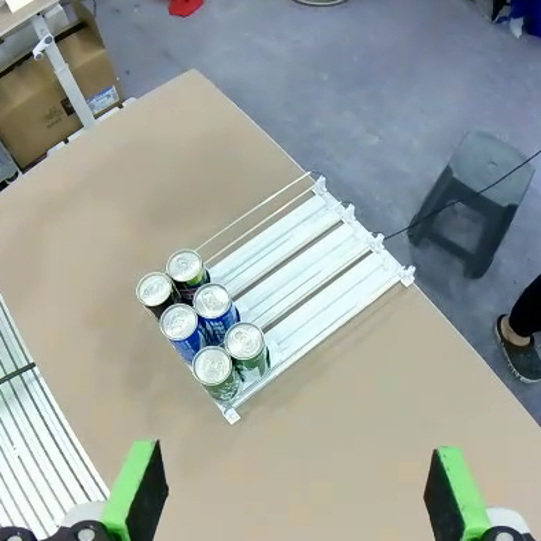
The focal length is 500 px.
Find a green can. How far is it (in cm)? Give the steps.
Pixel: (243, 339)
Edge pixels: (231, 357), (265, 345)
Size in pixels = sqrt((265 - 231)^2 + (357 - 345)^2) = 36 px
True size ≈ 4.6 cm
Depth = focal length * true size / size in pixels = 500 * 4.6 / 36 = 63.9 cm
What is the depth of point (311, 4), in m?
2.312
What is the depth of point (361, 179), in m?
1.941
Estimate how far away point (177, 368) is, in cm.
77.2
